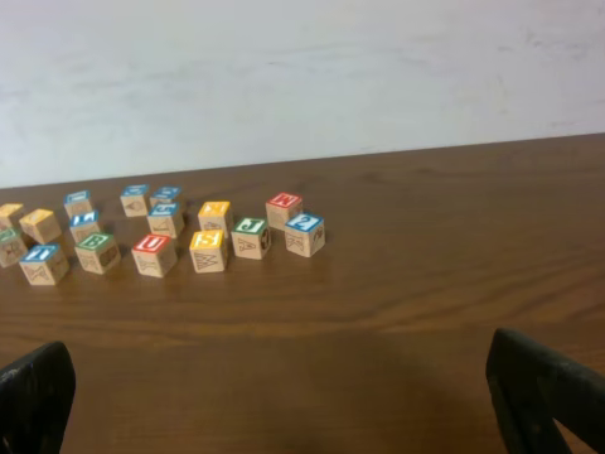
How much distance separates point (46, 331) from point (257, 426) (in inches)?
8.54

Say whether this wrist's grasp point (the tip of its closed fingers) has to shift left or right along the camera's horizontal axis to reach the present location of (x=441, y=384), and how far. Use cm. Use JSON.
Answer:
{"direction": "right", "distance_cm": 10.0}

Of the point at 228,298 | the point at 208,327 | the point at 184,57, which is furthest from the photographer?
the point at 184,57

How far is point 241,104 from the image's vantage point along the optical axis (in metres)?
0.574

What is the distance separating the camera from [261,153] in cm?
61.3

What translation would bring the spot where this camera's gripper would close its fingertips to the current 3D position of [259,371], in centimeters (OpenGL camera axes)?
(-2.4, -7.0, -20.1)

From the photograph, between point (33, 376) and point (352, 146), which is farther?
point (352, 146)

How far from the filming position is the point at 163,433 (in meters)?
0.258

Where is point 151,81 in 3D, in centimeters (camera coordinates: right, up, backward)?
(-20.9, 20.2, -55.0)

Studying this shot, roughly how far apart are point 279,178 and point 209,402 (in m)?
0.351

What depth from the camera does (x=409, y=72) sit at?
0.564m

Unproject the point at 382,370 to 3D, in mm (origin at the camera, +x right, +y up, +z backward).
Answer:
(56, -100, -292)

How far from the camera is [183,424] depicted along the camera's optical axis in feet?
0.862

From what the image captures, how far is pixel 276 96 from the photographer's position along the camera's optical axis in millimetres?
571

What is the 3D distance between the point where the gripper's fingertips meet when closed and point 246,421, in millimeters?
194

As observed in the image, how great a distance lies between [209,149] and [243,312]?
33.2 cm

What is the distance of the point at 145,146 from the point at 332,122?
280 mm

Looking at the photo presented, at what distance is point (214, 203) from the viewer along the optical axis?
0.454 m

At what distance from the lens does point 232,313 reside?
0.348 meters

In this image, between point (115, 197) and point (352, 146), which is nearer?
point (115, 197)

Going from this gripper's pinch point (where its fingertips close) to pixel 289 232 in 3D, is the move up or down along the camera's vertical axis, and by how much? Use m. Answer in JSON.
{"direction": "up", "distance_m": 0.029}

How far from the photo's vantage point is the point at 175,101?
566 mm

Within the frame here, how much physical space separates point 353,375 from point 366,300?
7.7 centimetres

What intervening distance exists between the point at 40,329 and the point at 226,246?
182 millimetres

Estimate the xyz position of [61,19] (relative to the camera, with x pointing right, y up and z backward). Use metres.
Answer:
(-0.314, 0.270, -0.503)

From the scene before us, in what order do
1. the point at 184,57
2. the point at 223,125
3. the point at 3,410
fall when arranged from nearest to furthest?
the point at 3,410
the point at 184,57
the point at 223,125

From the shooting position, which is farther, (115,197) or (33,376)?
(115,197)
